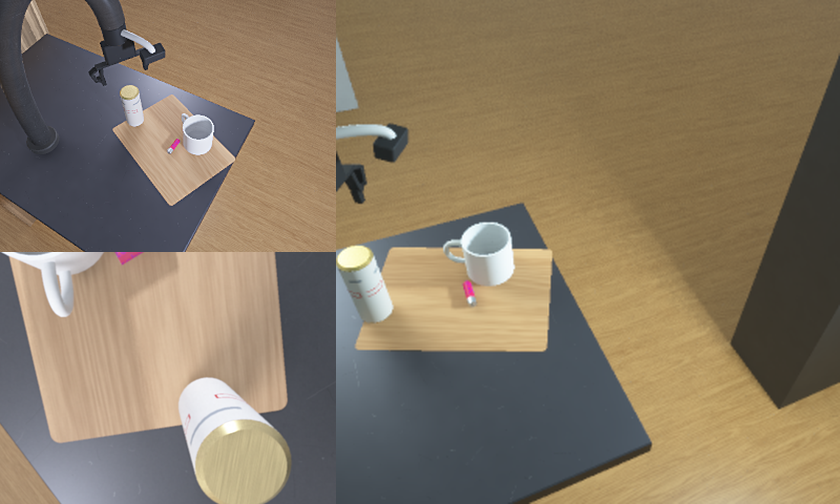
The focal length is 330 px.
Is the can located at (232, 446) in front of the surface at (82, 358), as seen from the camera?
Yes
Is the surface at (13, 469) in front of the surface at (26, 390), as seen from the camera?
No
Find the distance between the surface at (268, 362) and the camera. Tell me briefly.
Approximately 30.6 centimetres.
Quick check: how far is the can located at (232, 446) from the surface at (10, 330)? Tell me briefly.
Looks like 22.6 centimetres.
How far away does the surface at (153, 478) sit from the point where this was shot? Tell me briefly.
It's 32.3 centimetres away.
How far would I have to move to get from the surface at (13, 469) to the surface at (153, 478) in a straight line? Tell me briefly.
Somewhere around 109.4 centimetres.
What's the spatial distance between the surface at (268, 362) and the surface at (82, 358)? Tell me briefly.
About 17.2 centimetres apart.
